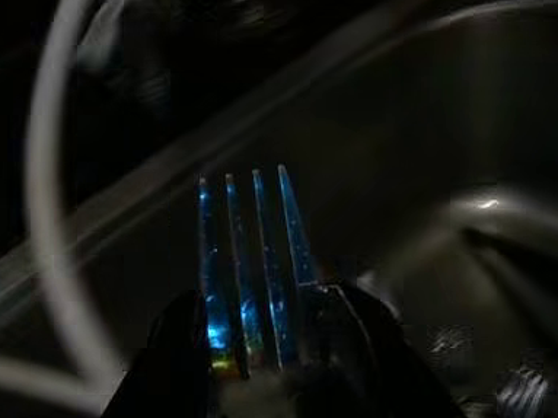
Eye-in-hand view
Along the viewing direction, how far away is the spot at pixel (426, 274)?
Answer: 503 mm
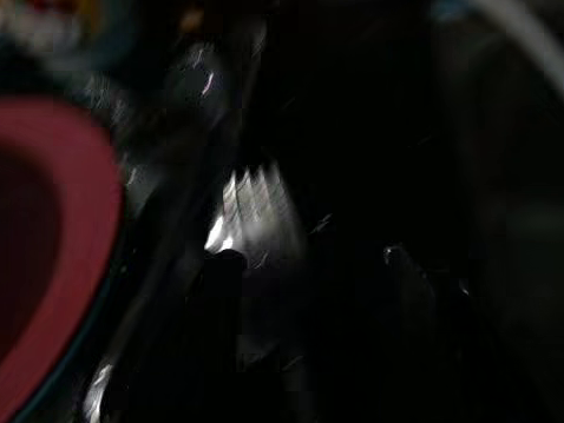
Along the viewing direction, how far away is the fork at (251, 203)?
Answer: 184 mm
